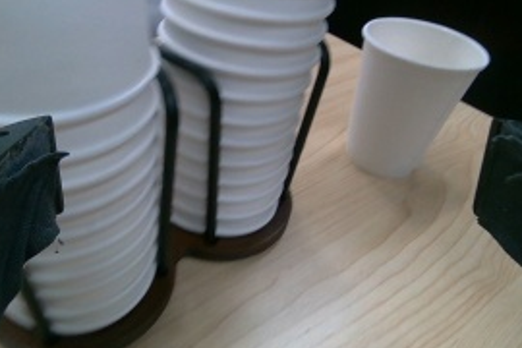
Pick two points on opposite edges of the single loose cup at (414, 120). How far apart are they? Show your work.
Physical size ≈ 12.4 cm
Edge pixels: (407, 174), (429, 23)
Size in the image = sqrt((429 - 407)^2 + (174 - 23)^2) = 153 px
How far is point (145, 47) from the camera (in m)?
0.158
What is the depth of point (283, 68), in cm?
20.1
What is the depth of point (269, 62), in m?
0.197
